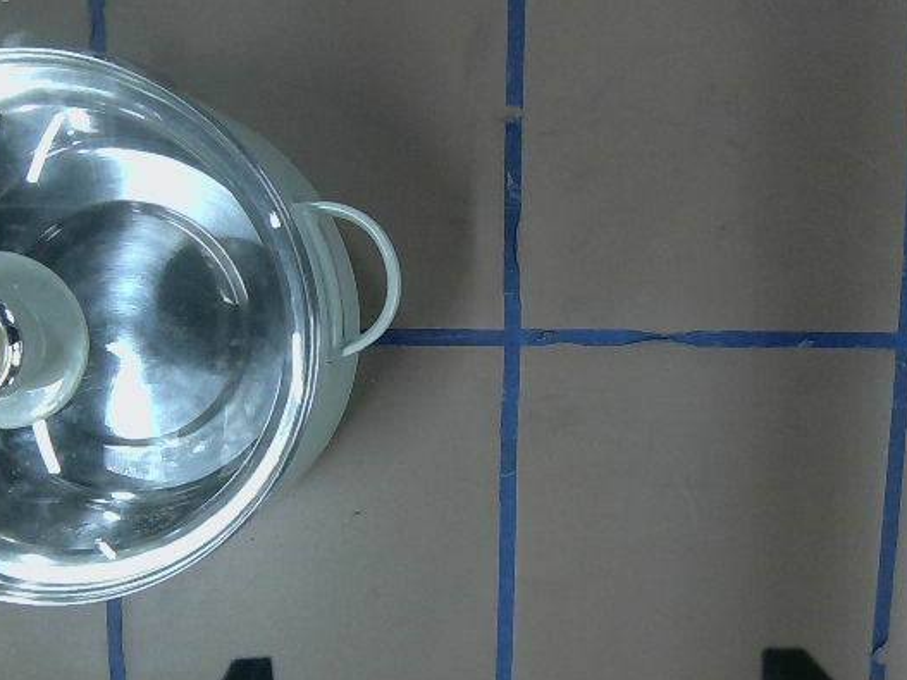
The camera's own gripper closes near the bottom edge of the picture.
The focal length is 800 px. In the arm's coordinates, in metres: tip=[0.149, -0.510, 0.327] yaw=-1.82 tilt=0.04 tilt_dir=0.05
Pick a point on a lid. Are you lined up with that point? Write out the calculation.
Lid: at (159, 312)
Where the gripper would land: (481, 447)
Offset right in the image ≈ -0.172 m
Offset up in the image ≈ 0.084 m
Image right, in the arm's axes = (cos(yaw), sin(yaw)) = (cos(-1.82), sin(-1.82)) = (-0.247, -0.969)
Image up, in the arm's axes = (-sin(yaw), cos(yaw)) = (0.969, -0.247)
Move = offset right × image right + offset up × image up = -0.172 × (-0.247, -0.969) + 0.084 × (0.969, -0.247) = (0.124, 0.146) m
Goal = tip + move = (0.149, -0.510) + (0.124, 0.146) = (0.273, -0.364) m
Distance to move = √(0.124² + 0.146²) = 0.192 m
Lined up (within 0.02 m)? 0.192 ≥ 0.02, so no
